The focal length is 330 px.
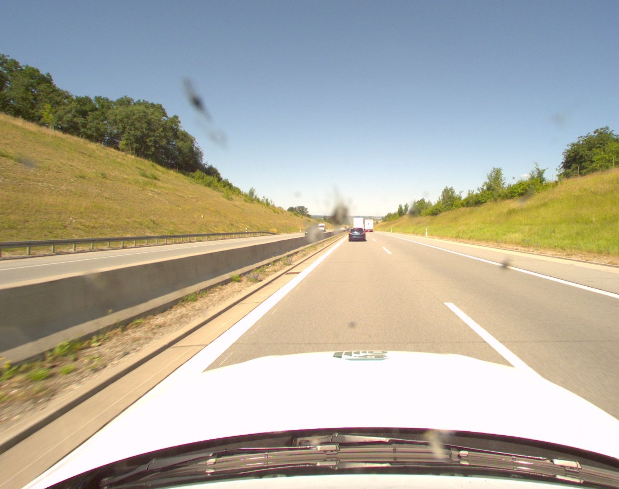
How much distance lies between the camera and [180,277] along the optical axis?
7269 mm

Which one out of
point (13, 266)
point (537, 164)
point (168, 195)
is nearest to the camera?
point (13, 266)

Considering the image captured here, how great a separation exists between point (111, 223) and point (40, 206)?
15.4 ft

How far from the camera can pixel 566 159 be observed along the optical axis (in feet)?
176

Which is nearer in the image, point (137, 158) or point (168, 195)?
point (168, 195)

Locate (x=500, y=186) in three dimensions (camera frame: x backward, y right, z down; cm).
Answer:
(-4361, 2718, -804)

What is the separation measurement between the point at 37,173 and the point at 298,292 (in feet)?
124

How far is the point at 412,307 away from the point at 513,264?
8155mm

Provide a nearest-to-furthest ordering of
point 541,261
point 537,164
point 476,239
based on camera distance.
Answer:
point 541,261 → point 476,239 → point 537,164

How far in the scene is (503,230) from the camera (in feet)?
85.6

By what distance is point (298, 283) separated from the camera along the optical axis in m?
9.27

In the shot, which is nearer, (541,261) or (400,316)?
(400,316)

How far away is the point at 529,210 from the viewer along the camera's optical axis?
27.4 meters

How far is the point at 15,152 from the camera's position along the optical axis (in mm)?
38936

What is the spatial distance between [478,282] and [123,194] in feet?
146

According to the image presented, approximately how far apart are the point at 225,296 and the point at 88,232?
959 inches

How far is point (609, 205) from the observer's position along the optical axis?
683 inches

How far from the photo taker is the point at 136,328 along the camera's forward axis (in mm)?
5497

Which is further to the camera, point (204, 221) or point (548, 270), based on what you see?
point (204, 221)

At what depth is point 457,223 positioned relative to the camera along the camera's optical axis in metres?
43.6

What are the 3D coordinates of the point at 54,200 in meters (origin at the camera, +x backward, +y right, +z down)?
(-29.70, -19.95, -3.60)

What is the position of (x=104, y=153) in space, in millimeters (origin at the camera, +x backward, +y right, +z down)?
(-65852, -36486, -16466)

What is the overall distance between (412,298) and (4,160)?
136 feet
